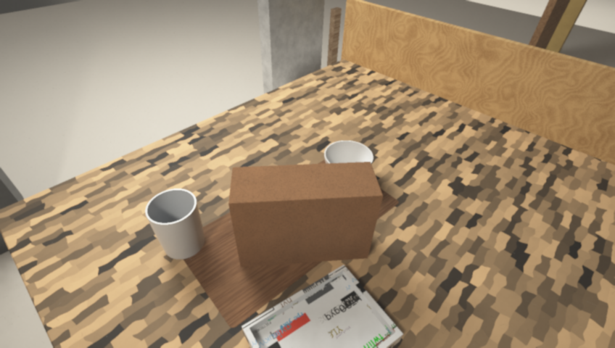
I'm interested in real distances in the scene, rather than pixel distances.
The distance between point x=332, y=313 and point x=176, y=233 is 0.294 m.
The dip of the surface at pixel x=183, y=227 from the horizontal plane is 89°.
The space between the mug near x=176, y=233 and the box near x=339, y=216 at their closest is 0.069 m.
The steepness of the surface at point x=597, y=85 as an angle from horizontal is 90°.
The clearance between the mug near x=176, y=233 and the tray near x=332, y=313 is 0.181 m.
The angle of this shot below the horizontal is 42°.
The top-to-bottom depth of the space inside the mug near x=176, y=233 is 0.102 m.
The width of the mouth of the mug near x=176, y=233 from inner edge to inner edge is 0.079 m.
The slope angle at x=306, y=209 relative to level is 90°.
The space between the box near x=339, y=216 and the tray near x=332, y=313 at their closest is 0.026 m.
